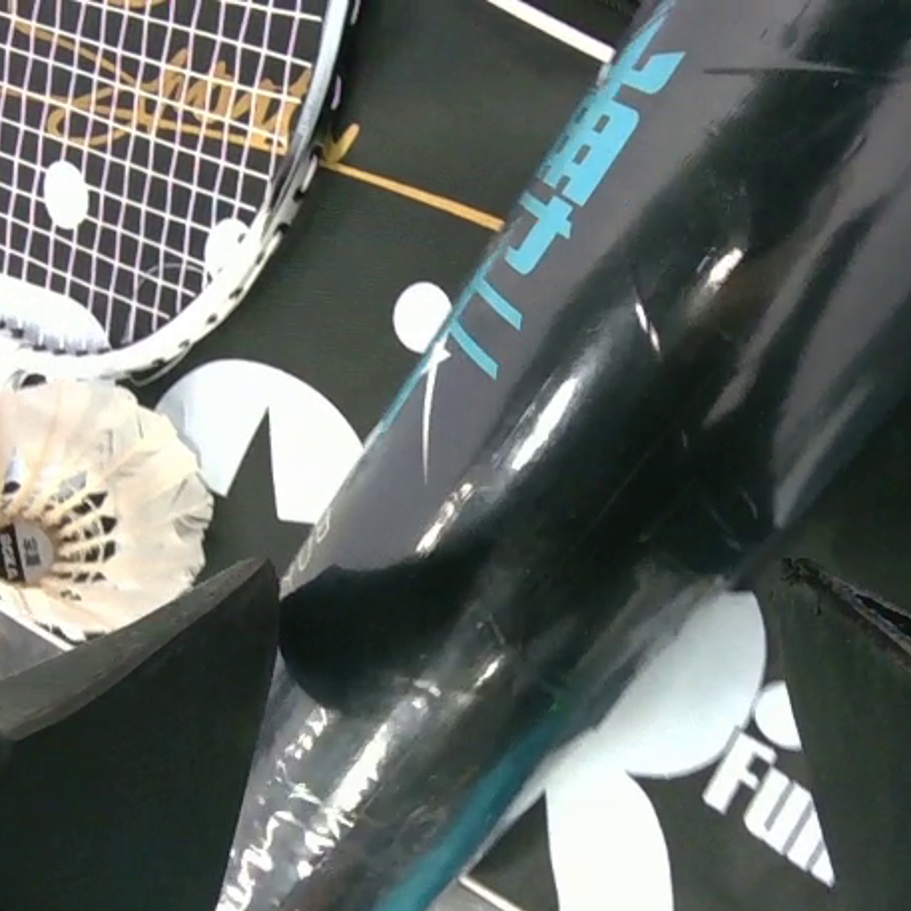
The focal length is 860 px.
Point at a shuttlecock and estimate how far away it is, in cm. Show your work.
Pixel: (66, 499)
Edge pixels: (13, 610), (133, 396)
Size in the image = √((133 − 13)² + (610 − 396)²) = 245 px
Physical size ≈ 6.1 cm
Depth = focal length × physical size ÷ size in the image = 860 × 6.1 ÷ 245 = 21.4 cm
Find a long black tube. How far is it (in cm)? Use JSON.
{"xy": [742, 268], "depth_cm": 11.0}
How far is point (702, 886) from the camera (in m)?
0.185
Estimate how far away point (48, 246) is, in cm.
25.1
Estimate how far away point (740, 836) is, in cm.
18.0
